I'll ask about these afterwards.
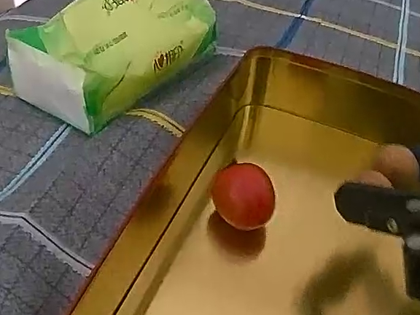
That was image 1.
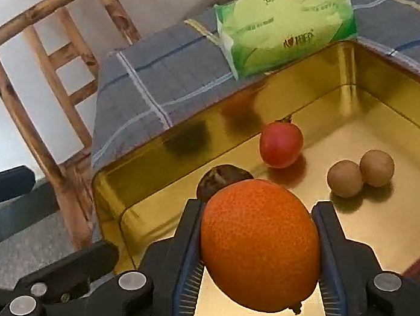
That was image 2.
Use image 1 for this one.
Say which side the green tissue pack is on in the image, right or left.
Left.
